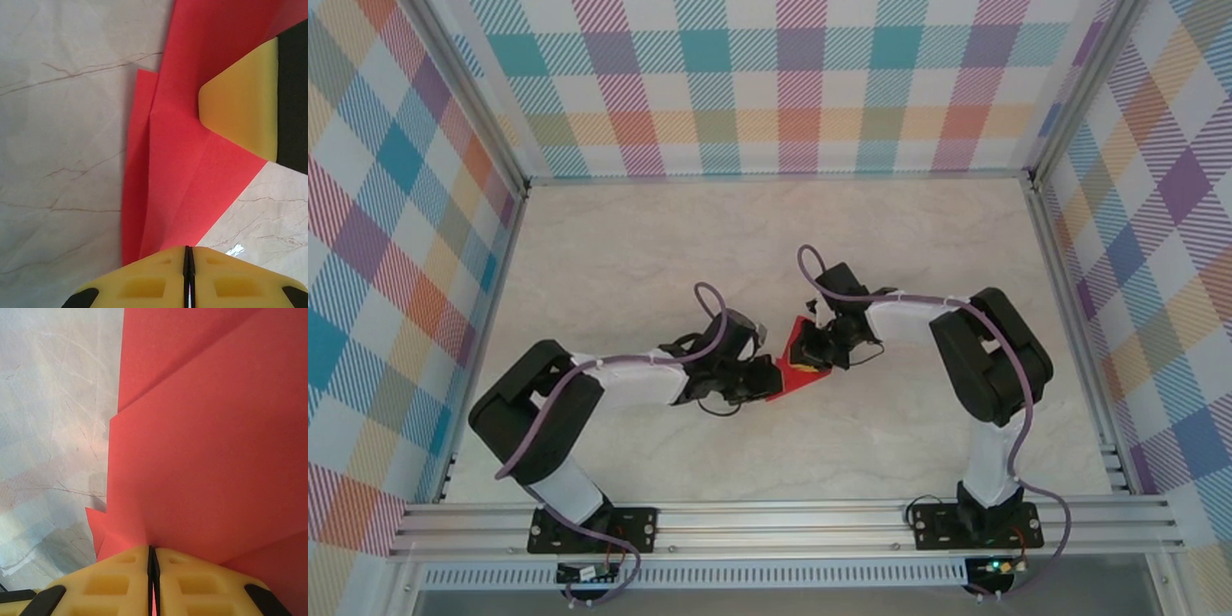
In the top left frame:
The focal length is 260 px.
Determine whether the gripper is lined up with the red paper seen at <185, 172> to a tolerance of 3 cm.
yes
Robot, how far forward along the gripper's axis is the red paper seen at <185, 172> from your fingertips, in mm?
The red paper seen at <185, 172>: 28 mm.
